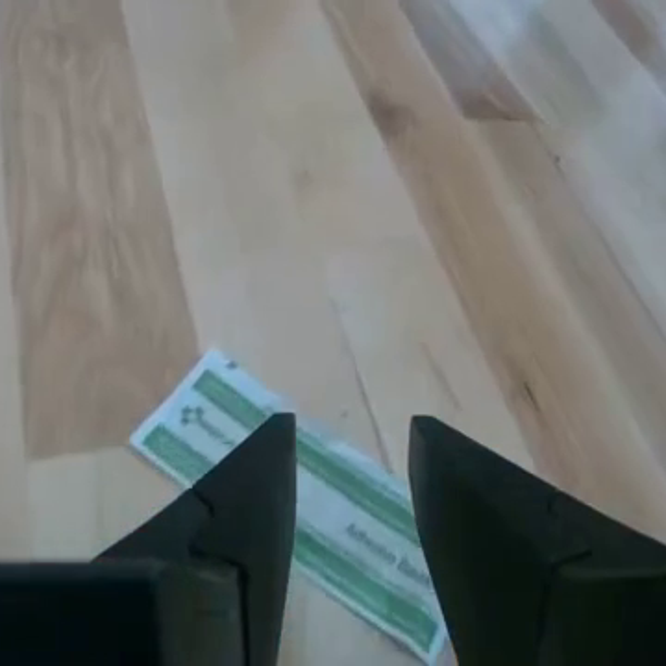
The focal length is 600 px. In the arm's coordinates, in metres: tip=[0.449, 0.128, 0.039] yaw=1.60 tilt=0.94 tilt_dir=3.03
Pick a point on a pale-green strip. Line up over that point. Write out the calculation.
Pale-green strip: pixel (380, 502)
Spot straight below the gripper: (305, 509)
Gap right in the picture: about 0.019 m
Gap up in the picture: about 0.003 m
Picture right, in the arm's axes = (cos(yaw), sin(yaw)) = (cos(1.60), sin(1.60)) = (-0.029, 1.000)
Picture up, in the arm's axes = (-sin(yaw), cos(yaw)) = (-1.000, -0.029)
Move = gap right * picture right + gap up * picture up = 0.019 * (-0.029, 1.000) + 0.003 * (-1.000, -0.029) = (-0.004, 0.019) m
Target = tip + move = (0.449, 0.128) + (-0.004, 0.019) = (0.445, 0.147) m
Distance to move = sqrt((-0.004)^2 + 0.019^2) = 0.019 m
Lined up already (within 0.02 m)? 0.019 < 0.02, so yes
